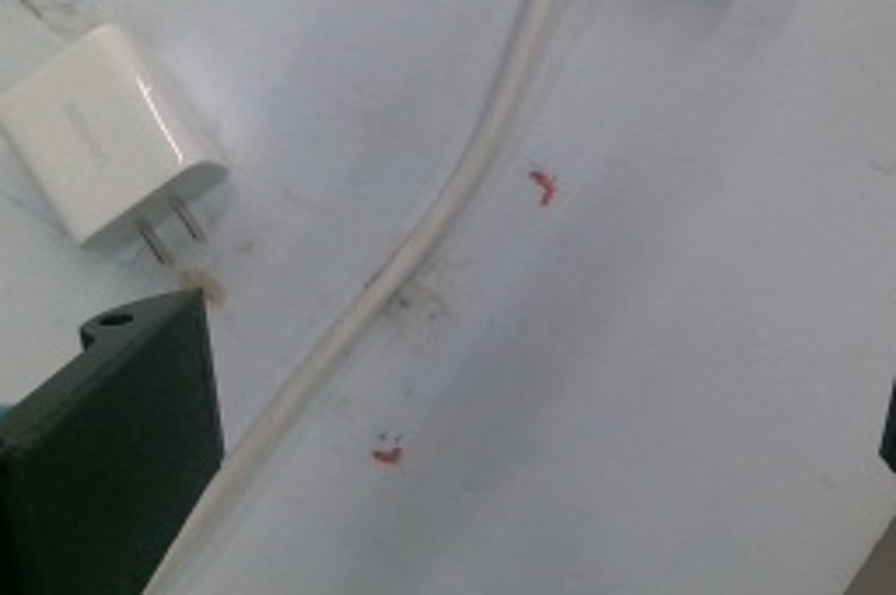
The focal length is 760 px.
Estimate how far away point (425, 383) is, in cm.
23.9
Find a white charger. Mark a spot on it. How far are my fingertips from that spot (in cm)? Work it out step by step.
Where the fingertips would meet: at (548, 365), depth ≈ 11.4 cm
White charger: at (120, 155), depth ≈ 21.3 cm
Forward = object depth - fingertip depth = 21.3 - 11.4 = 9.9 cm
Right of the fingertips ≈ -11.2 cm
Down from the fingertips ≈ -5.2 cm
Total distance = sqrt(forward^2 + right^2 + down^2) = sqrt(9.9^2 + (-11.2)^2 + (-5.2)^2) = 15.8 cm
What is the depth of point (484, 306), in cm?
23.7
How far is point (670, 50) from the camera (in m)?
0.23
